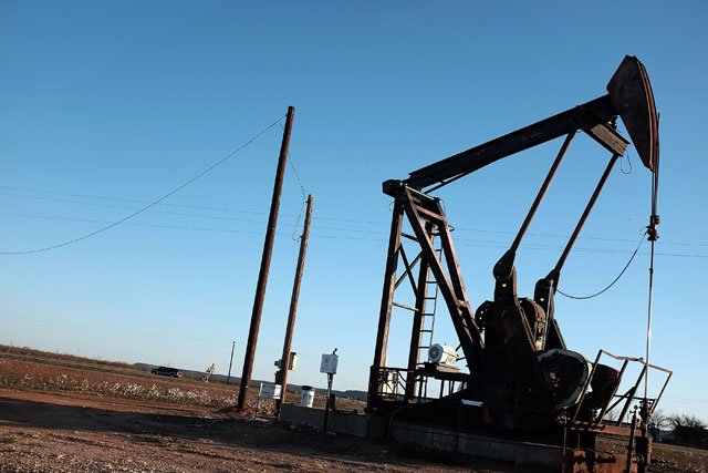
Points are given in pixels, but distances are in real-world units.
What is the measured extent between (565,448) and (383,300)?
5.84 meters

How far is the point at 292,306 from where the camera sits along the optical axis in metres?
22.5

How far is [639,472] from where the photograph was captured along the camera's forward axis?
38.1 ft

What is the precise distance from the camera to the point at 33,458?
27.5ft

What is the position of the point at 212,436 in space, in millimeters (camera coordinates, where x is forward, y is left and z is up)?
(13438, 2816, -3997)

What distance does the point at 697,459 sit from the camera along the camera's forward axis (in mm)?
32750

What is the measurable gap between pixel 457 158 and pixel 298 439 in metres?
7.35

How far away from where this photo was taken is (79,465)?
815 centimetres

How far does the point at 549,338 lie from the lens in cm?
1374

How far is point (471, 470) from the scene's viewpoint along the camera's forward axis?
11.2 m

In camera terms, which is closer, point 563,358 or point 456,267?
point 563,358

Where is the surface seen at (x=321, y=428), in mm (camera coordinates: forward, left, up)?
(15625, 758, -4442)

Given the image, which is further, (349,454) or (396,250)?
(396,250)

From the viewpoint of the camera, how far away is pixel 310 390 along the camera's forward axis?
19625 mm

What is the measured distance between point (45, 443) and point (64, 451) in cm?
79

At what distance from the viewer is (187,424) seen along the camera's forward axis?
15.7 metres

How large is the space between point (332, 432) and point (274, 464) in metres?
5.19

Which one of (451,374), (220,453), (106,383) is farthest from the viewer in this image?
(106,383)

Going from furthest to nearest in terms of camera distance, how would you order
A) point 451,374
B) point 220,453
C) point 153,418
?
point 153,418, point 451,374, point 220,453

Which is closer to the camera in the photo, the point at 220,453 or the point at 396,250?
the point at 220,453

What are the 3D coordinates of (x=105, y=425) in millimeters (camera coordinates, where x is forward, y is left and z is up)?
(13578, 5010, -3816)

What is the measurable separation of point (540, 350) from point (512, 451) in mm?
2037

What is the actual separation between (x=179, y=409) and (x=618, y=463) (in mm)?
13823
